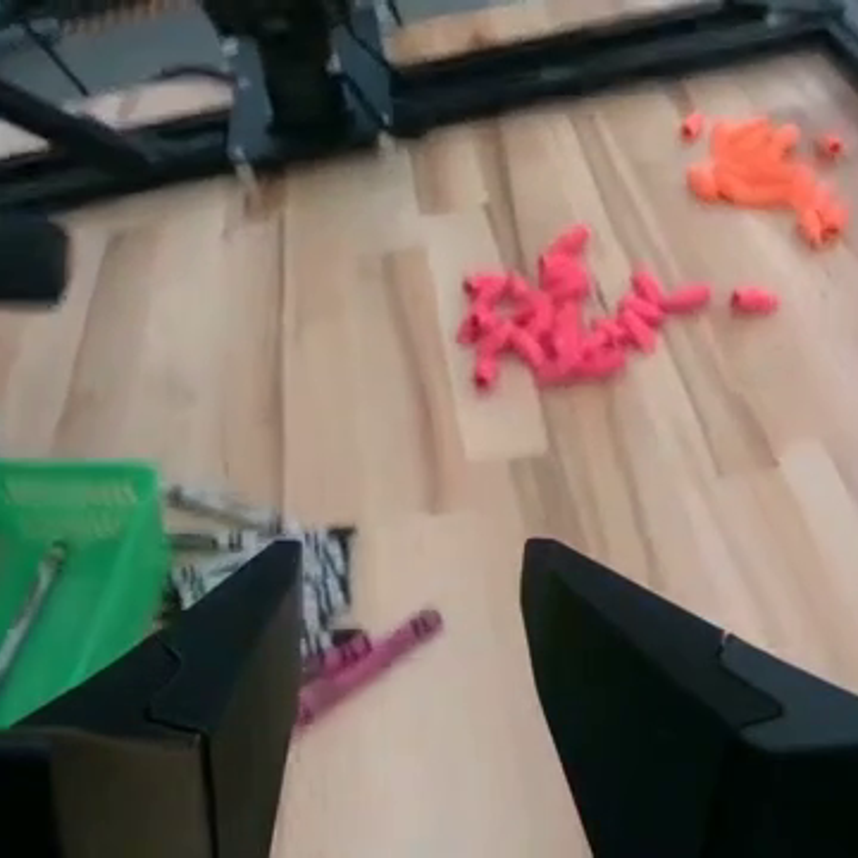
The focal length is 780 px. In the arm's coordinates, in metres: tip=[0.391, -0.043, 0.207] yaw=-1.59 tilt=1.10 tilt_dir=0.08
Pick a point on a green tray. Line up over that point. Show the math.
Green tray: pixel (5, 508)
Going straight down, the gripper lands: below the picture
Error right in the picture ≈ -0.220 m
Error up in the picture ≈ 0.170 m
Picture right, in the arm's axes = (cos(yaw), sin(yaw)) = (cos(-1.59), sin(-1.59)) = (-0.019, -1.000)
Picture up, in the arm's axes = (-sin(yaw), cos(yaw)) = (1.000, -0.019)
Move = error right × picture right + error up × picture up = -0.220 × (-0.019, -1.000) + 0.170 × (1.000, -0.019) = (0.174, 0.217) m
Goal = tip + move = (0.391, -0.043) + (0.174, 0.217) = (0.565, 0.174) m
Length of the move = √(0.174² + 0.217²) = 0.278 m
Lined up already (within 0.02 m)? 0.278 ≥ 0.02, so no
